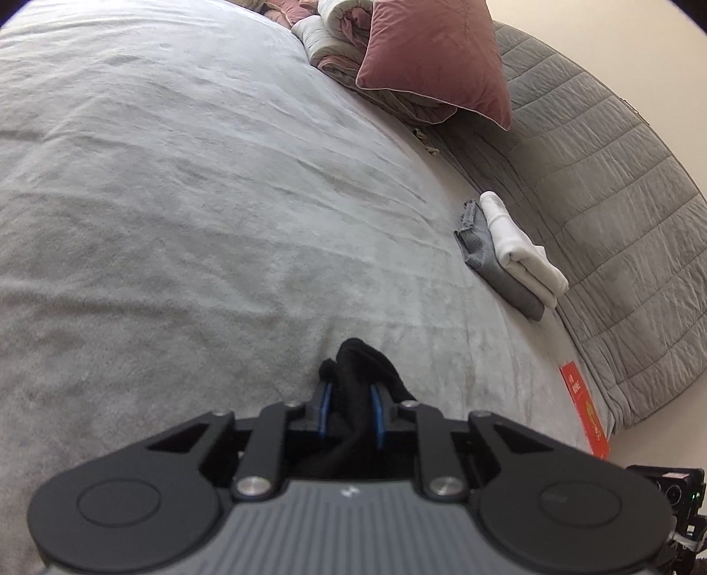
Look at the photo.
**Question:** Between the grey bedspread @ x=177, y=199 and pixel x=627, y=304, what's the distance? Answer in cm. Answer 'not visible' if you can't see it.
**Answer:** 90.3

